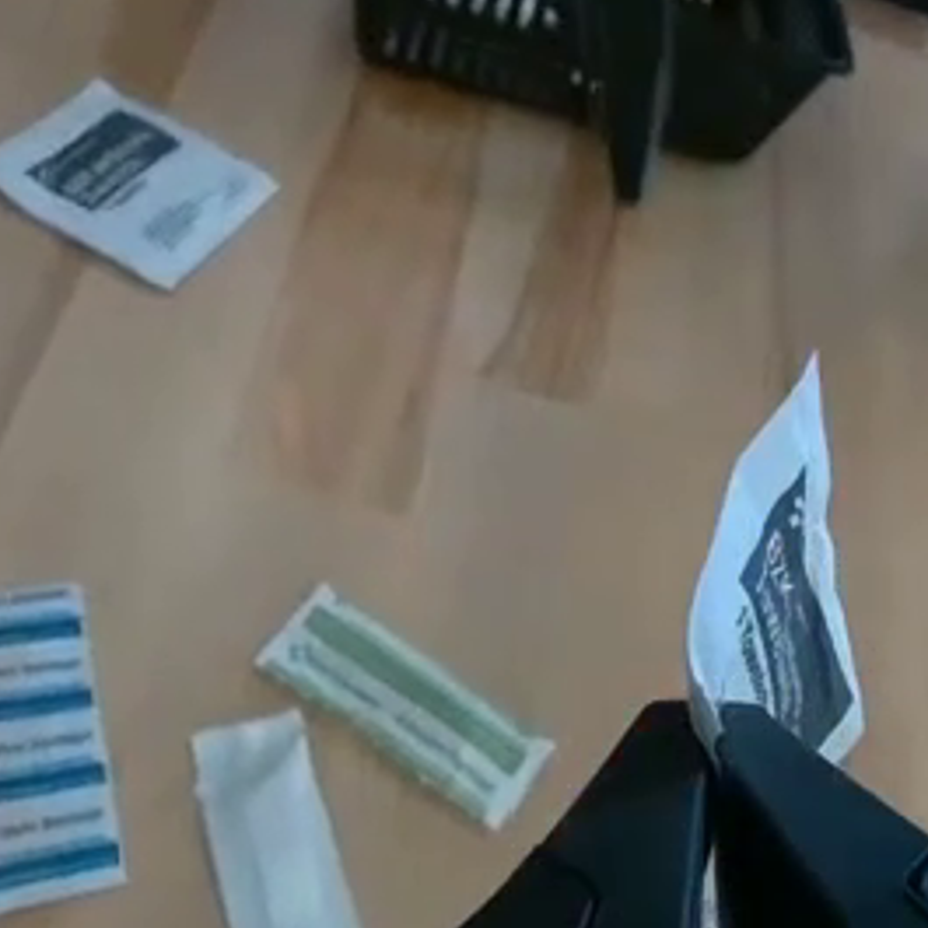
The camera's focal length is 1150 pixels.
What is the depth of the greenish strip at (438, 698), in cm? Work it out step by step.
Real span ≈ 5.4 cm
Endpoints: (314, 611), (523, 757)
Span in pixels = √((523 - 314)² + (757 - 611)²) = 255 px
Depth = focal length · real span / span in pixels = 1150 · 5.4 / 255 = 24.4 cm
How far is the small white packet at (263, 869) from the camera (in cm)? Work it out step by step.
Real span ≈ 2.1 cm
Endpoints: (219, 882), (334, 850)
Span in pixels = √((334 - 219)² + (882 - 850)²) = 119 px
Depth = focal length · real span / span in pixels = 1150 · 2.1 / 119 = 20.3 cm
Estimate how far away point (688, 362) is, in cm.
32.4
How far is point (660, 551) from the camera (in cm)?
28.4
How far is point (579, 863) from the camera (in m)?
0.072
